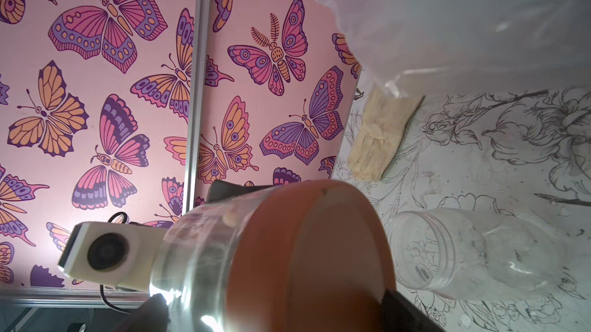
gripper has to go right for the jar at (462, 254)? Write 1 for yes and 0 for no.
1
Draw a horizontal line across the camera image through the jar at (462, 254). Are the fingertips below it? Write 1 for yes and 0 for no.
1.
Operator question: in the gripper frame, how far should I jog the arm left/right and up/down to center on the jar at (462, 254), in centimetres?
Move 14.4 centimetres right and 3.5 centimetres down.
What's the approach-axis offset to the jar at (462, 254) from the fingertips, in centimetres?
The jar at (462, 254): 6.6 centimetres.
